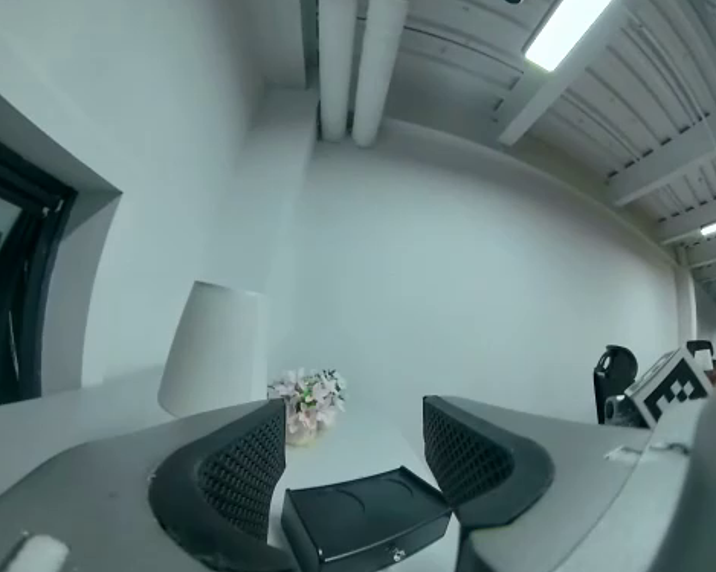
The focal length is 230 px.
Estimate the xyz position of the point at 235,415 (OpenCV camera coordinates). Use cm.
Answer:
(-5.1, 5.6, 8.4)

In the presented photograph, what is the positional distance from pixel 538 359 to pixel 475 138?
1658mm

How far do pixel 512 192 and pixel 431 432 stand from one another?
1.97 m

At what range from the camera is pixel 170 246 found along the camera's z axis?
73.9cm

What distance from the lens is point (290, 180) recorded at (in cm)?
112.9

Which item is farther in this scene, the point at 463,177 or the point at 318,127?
the point at 463,177

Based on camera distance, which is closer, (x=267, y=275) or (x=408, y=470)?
(x=408, y=470)

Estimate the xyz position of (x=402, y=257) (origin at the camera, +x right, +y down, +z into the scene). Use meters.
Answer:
(0.261, -0.170, 1.338)

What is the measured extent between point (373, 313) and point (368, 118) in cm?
115.4

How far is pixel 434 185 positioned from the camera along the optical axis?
142.5 cm

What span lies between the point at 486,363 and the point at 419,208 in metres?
1.07

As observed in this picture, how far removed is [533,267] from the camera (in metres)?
1.46

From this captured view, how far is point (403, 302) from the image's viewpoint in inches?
51.48

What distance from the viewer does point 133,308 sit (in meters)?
0.59

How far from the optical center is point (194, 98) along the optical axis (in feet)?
2.04

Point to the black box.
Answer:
[365,528]

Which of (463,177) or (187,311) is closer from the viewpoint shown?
(187,311)

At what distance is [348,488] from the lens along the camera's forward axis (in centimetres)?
31.8
